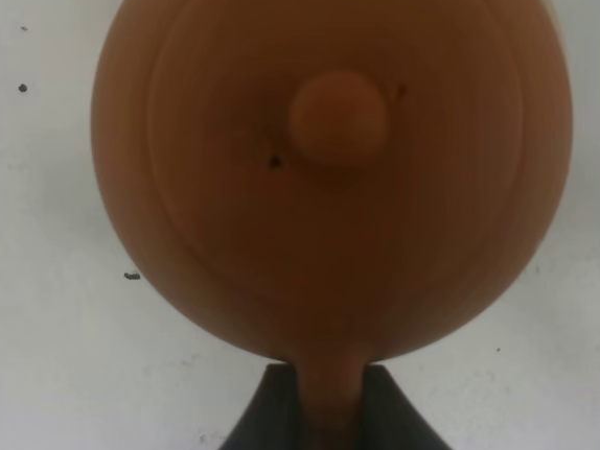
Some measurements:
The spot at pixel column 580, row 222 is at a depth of 7 inches.
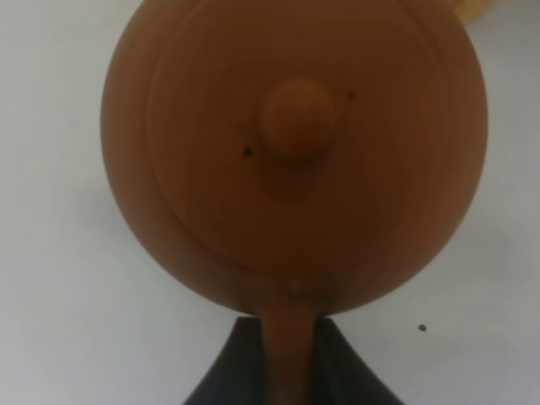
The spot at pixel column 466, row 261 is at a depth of 7 inches.
